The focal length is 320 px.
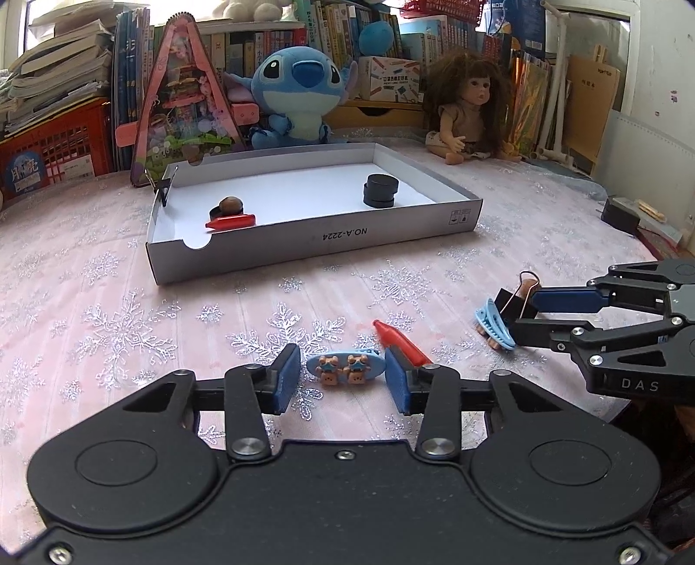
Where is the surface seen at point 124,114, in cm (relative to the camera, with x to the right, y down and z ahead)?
(-37.6, -27.0, 40.6)

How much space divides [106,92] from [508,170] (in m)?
0.740

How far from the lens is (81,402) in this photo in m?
0.124

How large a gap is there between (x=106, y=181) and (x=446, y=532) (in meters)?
0.571

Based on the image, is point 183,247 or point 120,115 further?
point 120,115

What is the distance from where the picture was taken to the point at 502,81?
518mm

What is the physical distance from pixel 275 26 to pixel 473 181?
0.445 m

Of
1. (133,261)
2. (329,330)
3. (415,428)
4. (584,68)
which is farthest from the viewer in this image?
(584,68)

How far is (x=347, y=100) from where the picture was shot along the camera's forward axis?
525mm

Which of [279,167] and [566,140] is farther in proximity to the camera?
[566,140]

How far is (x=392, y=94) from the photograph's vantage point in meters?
0.590

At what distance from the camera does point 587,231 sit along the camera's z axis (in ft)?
1.169

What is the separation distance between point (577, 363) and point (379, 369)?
0.107 m

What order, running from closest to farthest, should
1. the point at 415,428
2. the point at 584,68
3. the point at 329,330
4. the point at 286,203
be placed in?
the point at 415,428 → the point at 329,330 → the point at 286,203 → the point at 584,68

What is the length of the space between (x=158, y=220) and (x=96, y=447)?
0.808 feet

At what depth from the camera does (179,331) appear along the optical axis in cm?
17.9

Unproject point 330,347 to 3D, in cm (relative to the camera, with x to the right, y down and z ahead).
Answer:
(-0.9, 4.1, 18.0)

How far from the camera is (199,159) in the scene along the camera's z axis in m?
0.421

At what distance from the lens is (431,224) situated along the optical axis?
28.5 cm

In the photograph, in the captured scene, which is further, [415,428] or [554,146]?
[554,146]

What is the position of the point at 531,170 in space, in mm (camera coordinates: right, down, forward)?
(385, -216, 569)

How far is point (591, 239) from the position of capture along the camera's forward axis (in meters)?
0.337
